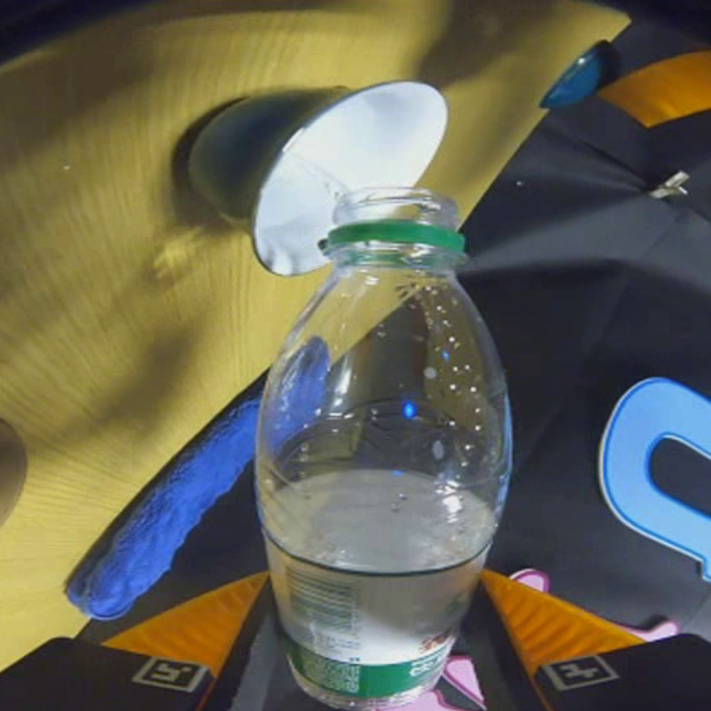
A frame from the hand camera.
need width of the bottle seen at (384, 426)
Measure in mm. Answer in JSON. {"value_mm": 62}
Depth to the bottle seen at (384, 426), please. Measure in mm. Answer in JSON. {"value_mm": 92}
